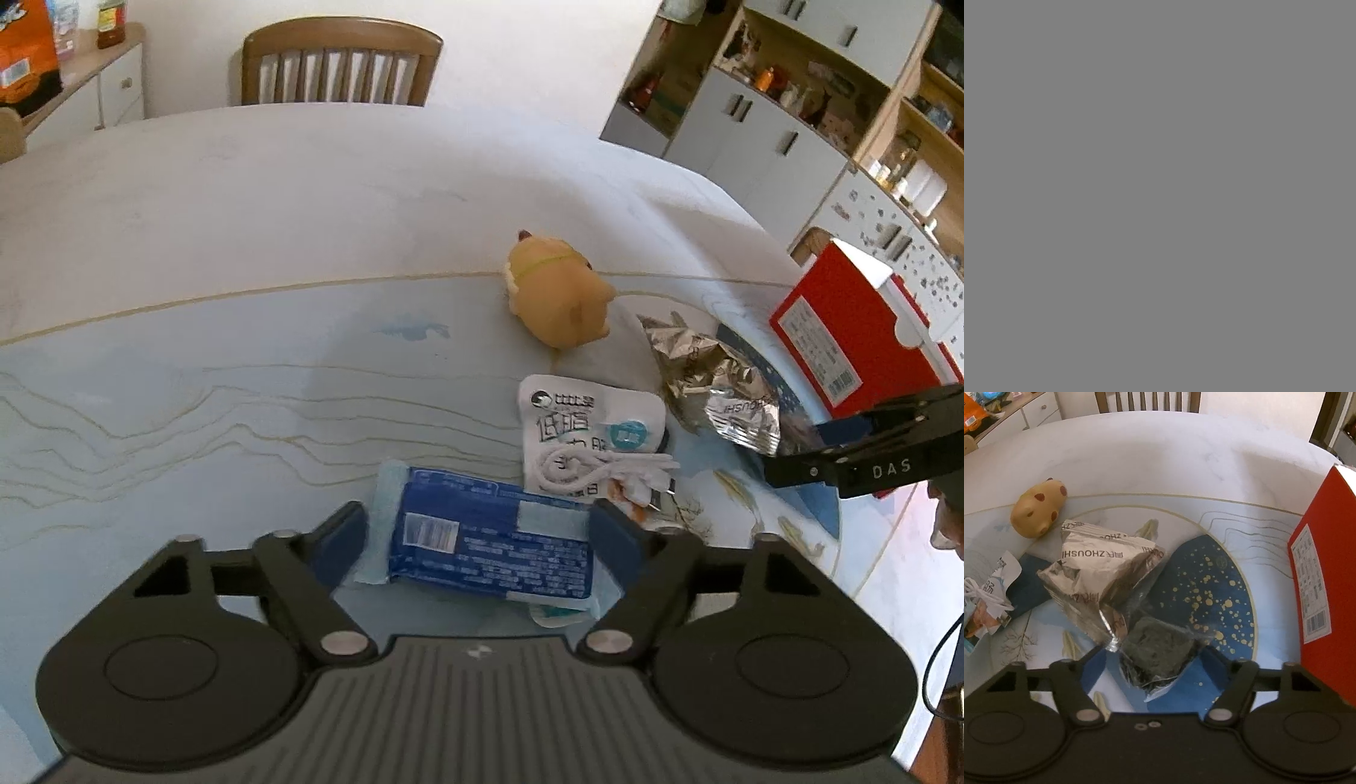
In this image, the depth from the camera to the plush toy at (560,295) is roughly 21.5 cm.
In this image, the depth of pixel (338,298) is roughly 22.6 cm.
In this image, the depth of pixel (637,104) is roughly 232.0 cm.
